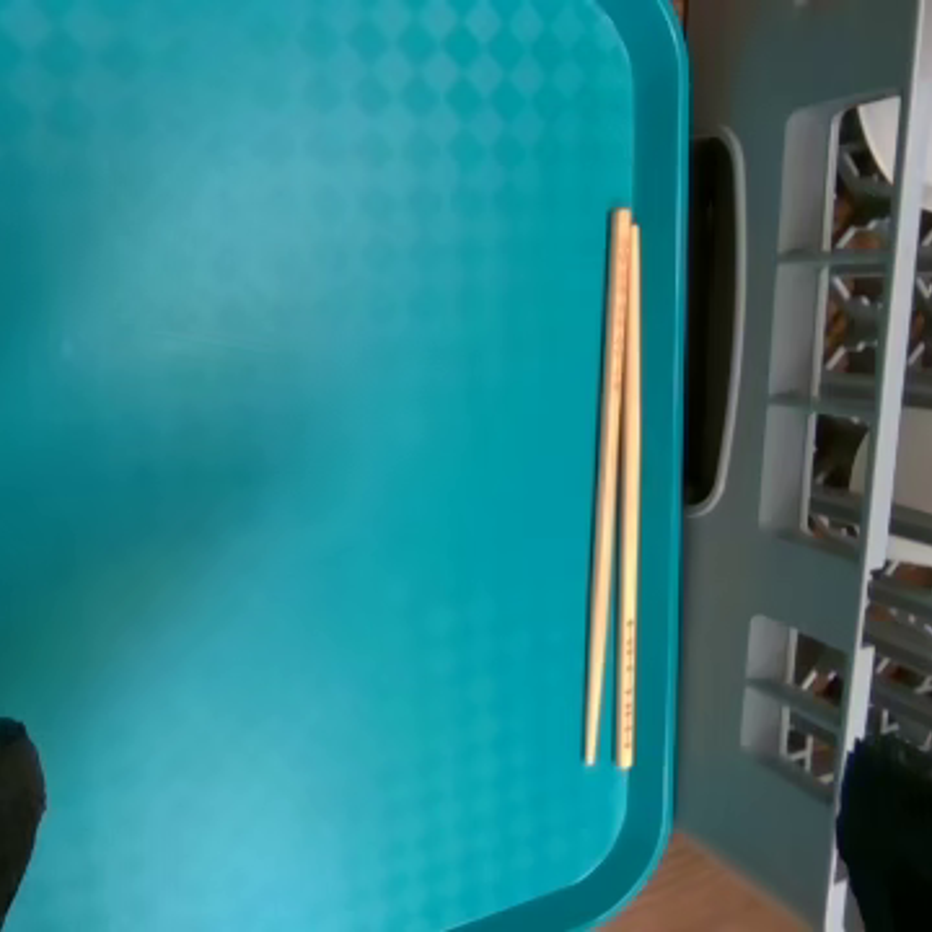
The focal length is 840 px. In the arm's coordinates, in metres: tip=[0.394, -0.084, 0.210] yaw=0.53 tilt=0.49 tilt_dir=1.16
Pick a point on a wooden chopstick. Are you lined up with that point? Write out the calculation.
Wooden chopstick: pixel (622, 216)
Going straight down, the gripper lands at: (191, 465)
Gap right in the picture ~ 0.167 m
Gap up in the picture ~ 0.092 m
Picture right, in the arm's axes = (cos(yaw), sin(yaw)) = (cos(0.53), sin(0.53)) = (0.863, 0.506)
Picture up, in the arm's axes = (-sin(yaw), cos(yaw)) = (-0.506, 0.863)
Move = gap right * picture right + gap up * picture up = 0.167 * (0.863, 0.506) + 0.092 * (-0.506, 0.863) = (0.098, 0.164) m
Goal = tip + move = (0.394, -0.084) + (0.098, 0.164) = (0.492, 0.080) m
Distance to move = sqrt(0.098**2 + 0.164**2) = 0.191 m
Lined up (within 0.02 m)? 0.191 >= 0.02, so no
